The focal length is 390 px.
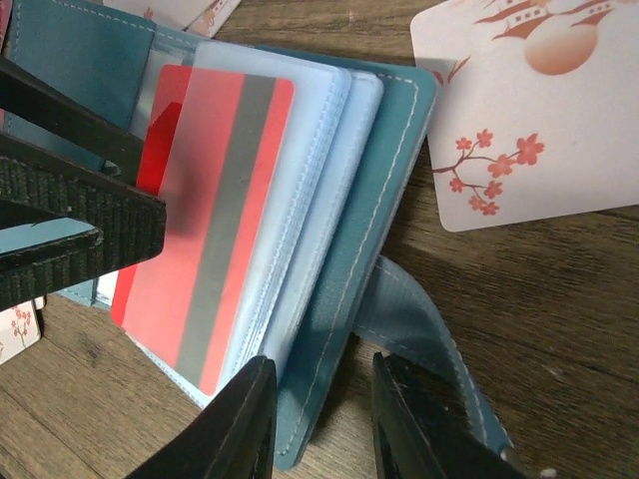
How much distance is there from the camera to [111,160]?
4.87 inches

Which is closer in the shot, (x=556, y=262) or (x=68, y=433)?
(x=556, y=262)

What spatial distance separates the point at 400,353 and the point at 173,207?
0.248 ft

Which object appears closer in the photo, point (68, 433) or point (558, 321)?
point (558, 321)

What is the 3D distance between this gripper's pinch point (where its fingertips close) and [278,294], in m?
0.024

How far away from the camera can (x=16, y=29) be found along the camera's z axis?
0.137 m

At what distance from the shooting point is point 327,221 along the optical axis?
0.090 m

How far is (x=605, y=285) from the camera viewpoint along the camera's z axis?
0.077 metres

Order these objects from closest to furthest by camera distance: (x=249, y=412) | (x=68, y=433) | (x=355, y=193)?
(x=249, y=412) < (x=355, y=193) < (x=68, y=433)

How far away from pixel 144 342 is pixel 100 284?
1.50 inches

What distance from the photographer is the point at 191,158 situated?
0.111 m

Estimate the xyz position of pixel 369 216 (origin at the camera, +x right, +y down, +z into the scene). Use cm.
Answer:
(1.2, -0.5, 8.8)

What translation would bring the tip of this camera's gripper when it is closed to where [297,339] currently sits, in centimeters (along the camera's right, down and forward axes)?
(-0.7, -0.9, 0.2)

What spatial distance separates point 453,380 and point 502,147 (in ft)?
0.174

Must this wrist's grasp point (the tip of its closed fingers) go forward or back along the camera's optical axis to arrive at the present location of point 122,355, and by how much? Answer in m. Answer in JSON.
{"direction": "forward", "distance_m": 0.054}

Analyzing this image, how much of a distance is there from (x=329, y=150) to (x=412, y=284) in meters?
0.037

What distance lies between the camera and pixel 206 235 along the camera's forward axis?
0.107 meters

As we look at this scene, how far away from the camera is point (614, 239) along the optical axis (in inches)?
2.99

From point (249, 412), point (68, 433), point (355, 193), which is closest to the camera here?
point (249, 412)

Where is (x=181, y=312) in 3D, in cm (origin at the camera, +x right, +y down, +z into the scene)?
(-3.9, 2.1, 11.1)

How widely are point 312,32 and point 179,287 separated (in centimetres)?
8.2

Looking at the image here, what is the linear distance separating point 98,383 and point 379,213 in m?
0.140

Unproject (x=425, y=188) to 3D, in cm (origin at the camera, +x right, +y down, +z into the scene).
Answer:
(2.6, -1.2, 9.4)

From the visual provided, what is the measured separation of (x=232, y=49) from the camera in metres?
0.103

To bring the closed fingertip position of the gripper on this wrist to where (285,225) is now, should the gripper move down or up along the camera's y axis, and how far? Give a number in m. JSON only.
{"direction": "up", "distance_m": 0.038}

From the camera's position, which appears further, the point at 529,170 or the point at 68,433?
the point at 68,433

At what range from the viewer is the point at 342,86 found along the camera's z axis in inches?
3.40
